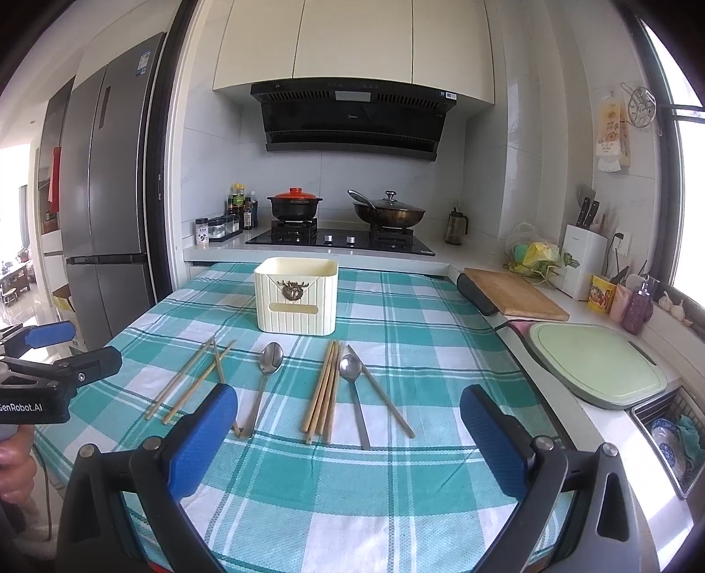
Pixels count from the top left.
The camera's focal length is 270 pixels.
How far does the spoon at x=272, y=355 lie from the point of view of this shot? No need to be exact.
43 cm.

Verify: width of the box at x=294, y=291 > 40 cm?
No.

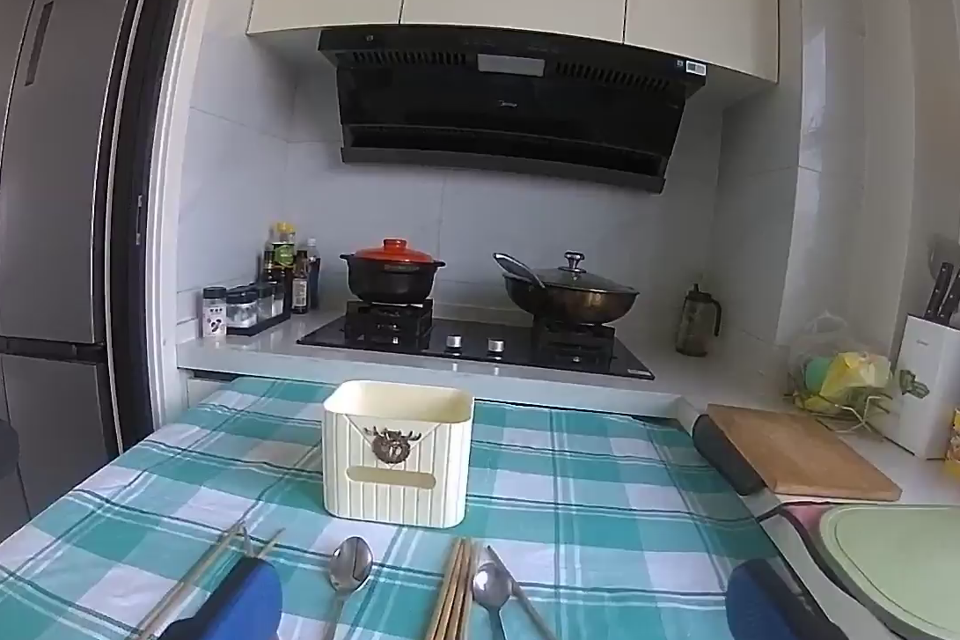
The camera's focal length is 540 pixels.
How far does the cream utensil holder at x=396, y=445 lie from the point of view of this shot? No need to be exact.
54 cm.

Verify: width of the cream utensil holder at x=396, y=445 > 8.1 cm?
Yes.

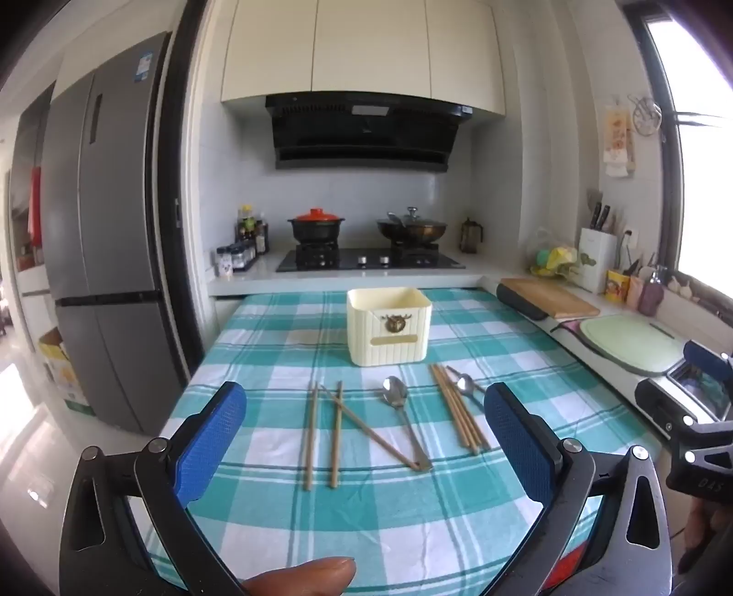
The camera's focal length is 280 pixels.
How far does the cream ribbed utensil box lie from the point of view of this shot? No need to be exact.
52 cm.

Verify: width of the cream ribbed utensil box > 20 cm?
No.

